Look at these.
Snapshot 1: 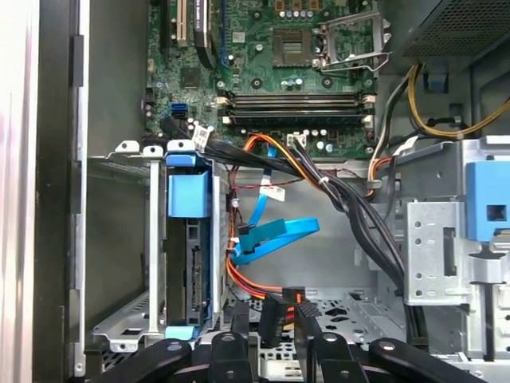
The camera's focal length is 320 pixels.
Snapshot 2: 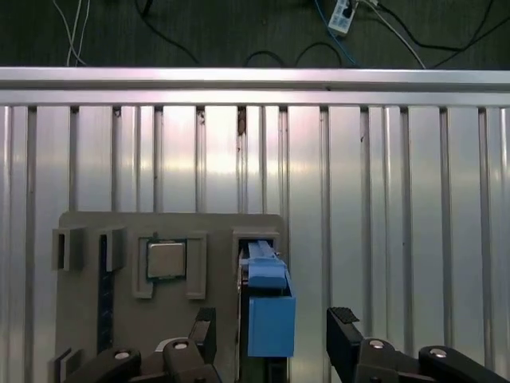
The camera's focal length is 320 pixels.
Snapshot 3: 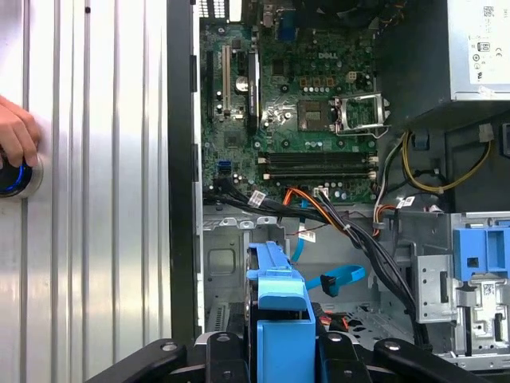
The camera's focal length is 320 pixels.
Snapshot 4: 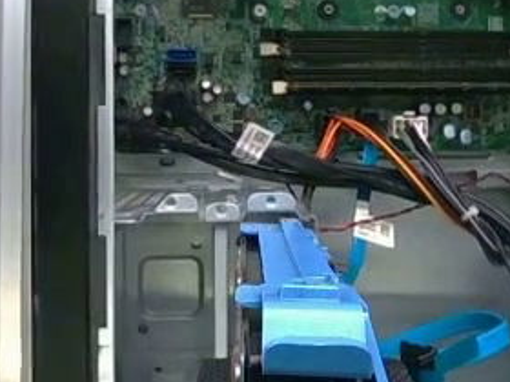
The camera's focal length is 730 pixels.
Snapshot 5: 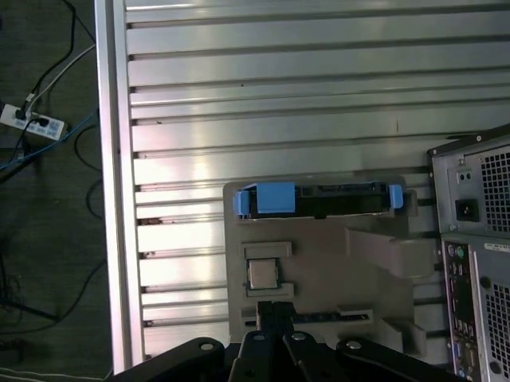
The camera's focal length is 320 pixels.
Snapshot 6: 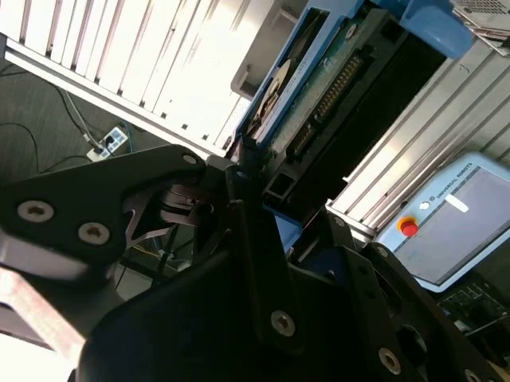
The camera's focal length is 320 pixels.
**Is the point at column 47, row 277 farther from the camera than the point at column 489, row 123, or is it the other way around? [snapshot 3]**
point at column 47, row 277

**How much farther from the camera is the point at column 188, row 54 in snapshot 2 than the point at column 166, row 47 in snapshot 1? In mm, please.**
818

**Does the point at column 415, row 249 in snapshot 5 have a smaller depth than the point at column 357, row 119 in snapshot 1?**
Yes

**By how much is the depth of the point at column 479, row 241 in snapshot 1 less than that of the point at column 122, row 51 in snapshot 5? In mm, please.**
197

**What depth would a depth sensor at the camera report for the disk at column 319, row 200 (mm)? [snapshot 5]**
223

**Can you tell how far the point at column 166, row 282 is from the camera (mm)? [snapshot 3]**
430

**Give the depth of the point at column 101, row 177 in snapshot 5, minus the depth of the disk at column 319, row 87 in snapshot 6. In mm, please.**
1099

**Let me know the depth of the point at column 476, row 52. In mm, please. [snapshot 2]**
1203

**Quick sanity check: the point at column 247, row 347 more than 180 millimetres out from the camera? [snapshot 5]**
No

